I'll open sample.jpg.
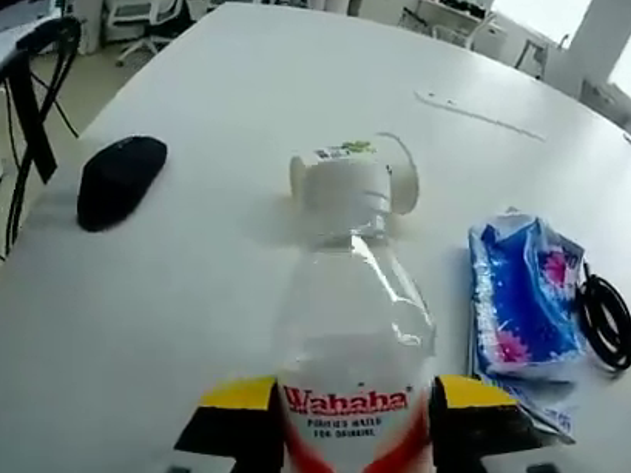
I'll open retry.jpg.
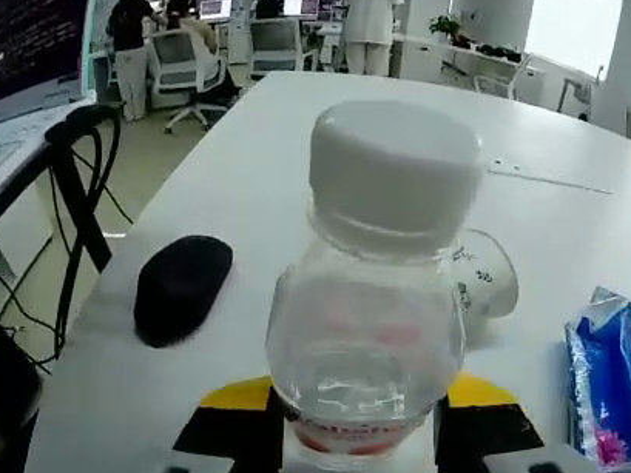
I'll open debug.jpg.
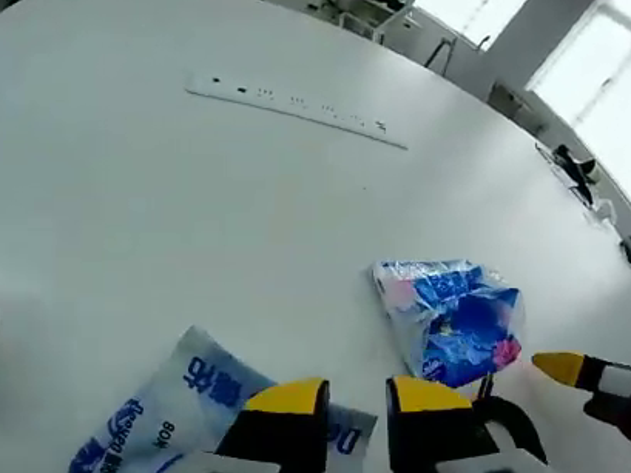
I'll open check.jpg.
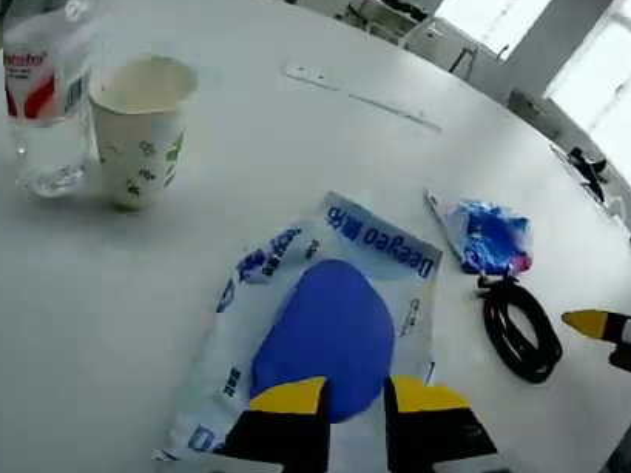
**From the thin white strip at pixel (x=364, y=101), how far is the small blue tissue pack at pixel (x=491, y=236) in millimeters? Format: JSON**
{"answer_mm": 273}

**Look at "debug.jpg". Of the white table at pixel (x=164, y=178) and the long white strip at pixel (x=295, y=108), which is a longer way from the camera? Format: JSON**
{"answer": "long white strip"}

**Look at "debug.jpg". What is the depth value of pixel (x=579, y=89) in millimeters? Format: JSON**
{"answer_mm": 1721}

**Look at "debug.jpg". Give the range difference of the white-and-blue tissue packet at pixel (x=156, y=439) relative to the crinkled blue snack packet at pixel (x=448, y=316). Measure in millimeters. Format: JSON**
{"answer_mm": -113}

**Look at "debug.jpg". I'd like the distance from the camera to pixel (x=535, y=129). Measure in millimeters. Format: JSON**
{"answer_mm": 2060}

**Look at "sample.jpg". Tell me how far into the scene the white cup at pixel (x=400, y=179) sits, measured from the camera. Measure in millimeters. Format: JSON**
{"answer_mm": 227}

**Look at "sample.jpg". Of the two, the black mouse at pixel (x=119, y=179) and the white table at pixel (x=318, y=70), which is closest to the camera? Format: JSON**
{"answer": "black mouse"}

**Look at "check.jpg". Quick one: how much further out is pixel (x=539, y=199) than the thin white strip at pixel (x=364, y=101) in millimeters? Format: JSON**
{"answer_mm": 84}

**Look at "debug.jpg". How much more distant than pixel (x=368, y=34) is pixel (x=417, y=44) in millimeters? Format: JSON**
{"answer_mm": 408}

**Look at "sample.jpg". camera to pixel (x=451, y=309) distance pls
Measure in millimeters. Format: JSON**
{"answer_mm": 224}

